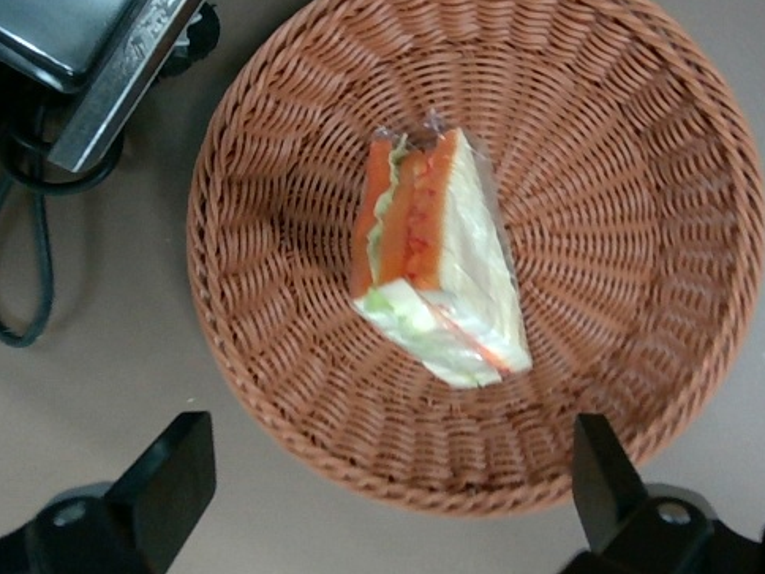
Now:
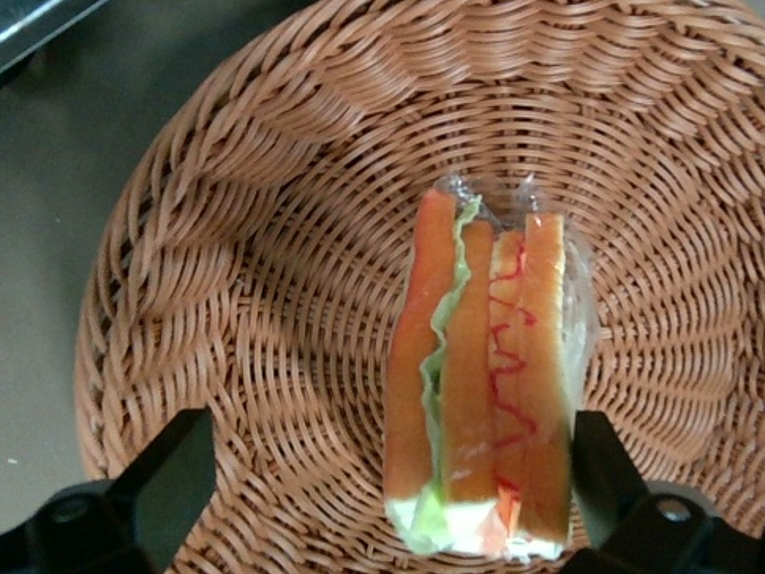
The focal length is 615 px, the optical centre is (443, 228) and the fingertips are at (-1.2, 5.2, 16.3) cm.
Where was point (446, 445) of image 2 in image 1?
[379, 266]
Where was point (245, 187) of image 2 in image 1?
[261, 179]
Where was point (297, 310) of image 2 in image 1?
[323, 249]
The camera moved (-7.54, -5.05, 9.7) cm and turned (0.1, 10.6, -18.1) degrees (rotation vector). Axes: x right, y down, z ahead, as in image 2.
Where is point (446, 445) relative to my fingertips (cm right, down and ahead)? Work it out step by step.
In image 1: (379, 266)
Lens distortion: small
With the camera's turn undone = (379, 266) rotated by (-0.1, -10.6, 18.1) degrees = (253, 228)
Parallax in y = 228 - 445 = -217 px
Pixels from centre = 228 - 228 = 0 px
Depth = (focal length * move down - pixels from centre * move ahead) / parallax = (615 * (-5.05) - 0 * 9.7) / (-217) = (-3105.75 - 0) / (-217) = -3105.75 / (-217) = 14.3 cm
Right of the camera = (x - centre x) * depth / focal length = (446 - 443) * 14.3 / 615 = 0.1 cm
Down from the camera = (y - centre y) * depth / focal length = (445 - 228) * 14.3 / 615 = 5.0 cm
Offset = (right, down, depth) - fingertips = (0.1, 5.0, 14.3) - (-1.2, 5.2, 16.3) = (1.3, -0.2, -2.0) cm
Between the fingers? yes
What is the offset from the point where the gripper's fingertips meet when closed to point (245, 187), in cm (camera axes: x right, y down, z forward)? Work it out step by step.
In image 1: (261, 179)
Lens distortion: small
With the camera's turn undone = (261, 179) rotated by (-0.1, -10.6, 18.1) degrees = (157, 100)
Parallax in x = 157 - 245 = -88 px
Pixels from centre = 157 - 443 = -286 px
Depth = (focal length * move right - pixels from centre * move ahead) / parallax = (615 * (-7.54) - (-286) * 9.7) / (-88) = (-4637.1 - (-2774.2)) / (-88) = -1862.9 / (-88) = 21.2 cm
Right of the camera = (x - centre x) * depth / focal length = (245 - 443) * 21.2 / 615 = -6.8 cm
Down from the camera = (y - centre y) * depth / focal length = (187 - 228) * 21.2 / 615 = -1.4 cm
Offset = (right, down, depth) - fingertips = (-6.8, -1.4, 21.2) - (-1.2, 5.2, 16.3) = (-5.6, -6.6, 4.9) cm
Between the fingers? no
